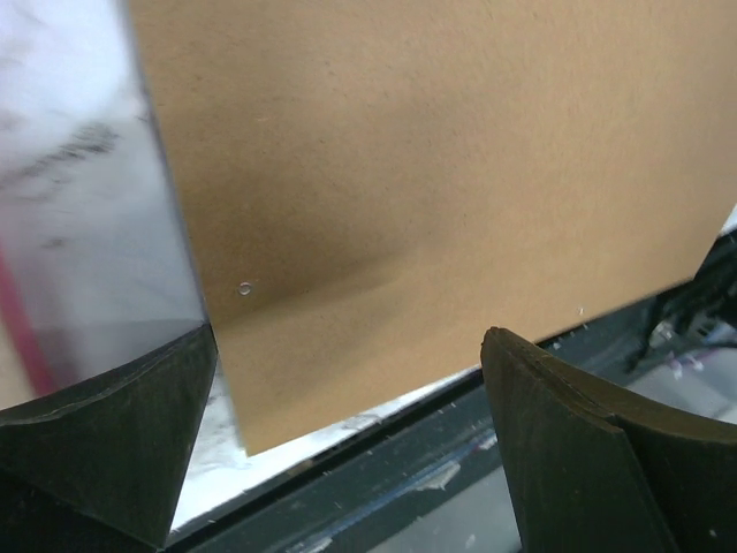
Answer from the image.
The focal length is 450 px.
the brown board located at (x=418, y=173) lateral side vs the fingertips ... right
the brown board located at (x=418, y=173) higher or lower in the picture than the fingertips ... higher
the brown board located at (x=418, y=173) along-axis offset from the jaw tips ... 0.047 metres
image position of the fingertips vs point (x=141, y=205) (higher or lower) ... lower
